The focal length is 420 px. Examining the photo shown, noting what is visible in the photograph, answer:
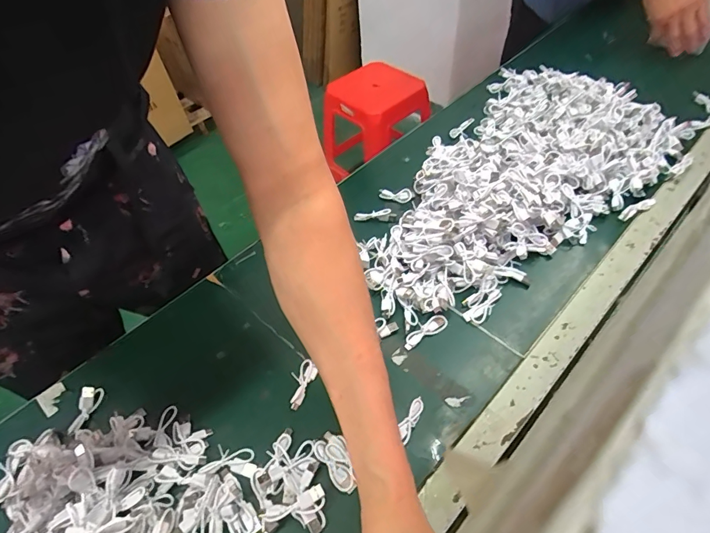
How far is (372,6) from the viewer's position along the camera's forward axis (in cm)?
192.2

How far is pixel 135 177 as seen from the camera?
0.551 meters

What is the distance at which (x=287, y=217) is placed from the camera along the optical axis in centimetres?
34.4

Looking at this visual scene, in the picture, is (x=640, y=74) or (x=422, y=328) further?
(x=640, y=74)

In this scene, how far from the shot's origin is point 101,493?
398 millimetres

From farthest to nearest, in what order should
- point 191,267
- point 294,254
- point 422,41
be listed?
point 422,41 > point 191,267 > point 294,254

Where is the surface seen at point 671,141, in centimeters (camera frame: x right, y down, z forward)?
(52.1, -20.6, 69.8)

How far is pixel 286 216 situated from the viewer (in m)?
0.344

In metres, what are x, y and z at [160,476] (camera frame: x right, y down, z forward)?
(-0.199, 0.214, 0.433)

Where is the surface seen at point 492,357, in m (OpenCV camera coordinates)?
(0.164, 0.108, 0.504)

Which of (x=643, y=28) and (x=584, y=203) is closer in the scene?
(x=584, y=203)

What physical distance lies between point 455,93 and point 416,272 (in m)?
1.428

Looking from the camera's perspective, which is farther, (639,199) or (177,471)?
(639,199)

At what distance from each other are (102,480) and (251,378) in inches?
6.98

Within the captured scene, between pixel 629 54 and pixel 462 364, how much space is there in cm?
85.5

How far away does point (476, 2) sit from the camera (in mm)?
1534

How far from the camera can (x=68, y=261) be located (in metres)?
0.547

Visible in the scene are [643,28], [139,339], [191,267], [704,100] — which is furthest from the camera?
[643,28]

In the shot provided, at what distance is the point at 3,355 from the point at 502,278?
0.666 m

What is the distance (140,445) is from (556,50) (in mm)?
1233

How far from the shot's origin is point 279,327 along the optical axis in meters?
0.554

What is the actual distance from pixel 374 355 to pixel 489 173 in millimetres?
369

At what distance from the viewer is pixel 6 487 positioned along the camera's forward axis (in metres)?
0.448
